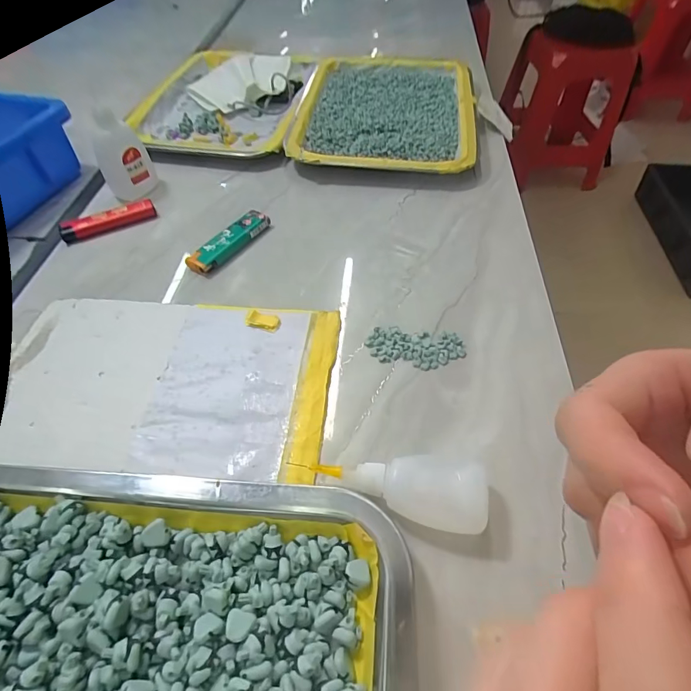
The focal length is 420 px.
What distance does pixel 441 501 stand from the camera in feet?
0.69

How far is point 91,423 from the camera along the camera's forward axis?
0.26m

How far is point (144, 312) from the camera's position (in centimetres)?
31.4

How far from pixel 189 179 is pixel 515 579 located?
0.43 m

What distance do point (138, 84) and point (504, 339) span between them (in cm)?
65.7

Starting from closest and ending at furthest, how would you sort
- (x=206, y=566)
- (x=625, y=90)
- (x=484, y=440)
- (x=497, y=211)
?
(x=206, y=566), (x=484, y=440), (x=497, y=211), (x=625, y=90)

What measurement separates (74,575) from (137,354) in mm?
139

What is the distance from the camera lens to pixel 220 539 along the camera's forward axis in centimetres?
20.7

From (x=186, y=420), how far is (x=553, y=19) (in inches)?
89.69

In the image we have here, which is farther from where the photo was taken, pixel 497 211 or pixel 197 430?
pixel 497 211

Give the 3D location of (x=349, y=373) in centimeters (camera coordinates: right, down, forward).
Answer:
(0.3, 1.9, 27.8)

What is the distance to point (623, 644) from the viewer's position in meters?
0.07

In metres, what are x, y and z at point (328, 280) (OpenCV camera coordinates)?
(-0.014, -0.051, 0.332)

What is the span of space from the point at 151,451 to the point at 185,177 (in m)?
0.31

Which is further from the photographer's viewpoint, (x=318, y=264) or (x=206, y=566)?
(x=318, y=264)

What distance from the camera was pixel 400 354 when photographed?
28.5 centimetres

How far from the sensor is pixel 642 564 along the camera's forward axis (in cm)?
8.0

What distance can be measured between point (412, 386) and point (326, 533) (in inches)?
4.16

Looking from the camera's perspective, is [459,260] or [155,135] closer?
[459,260]

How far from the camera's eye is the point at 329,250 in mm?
353

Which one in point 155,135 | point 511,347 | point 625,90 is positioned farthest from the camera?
point 625,90

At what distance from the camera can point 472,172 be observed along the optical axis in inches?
15.93

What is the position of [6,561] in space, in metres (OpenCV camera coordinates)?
(-0.154, 0.098, 0.193)
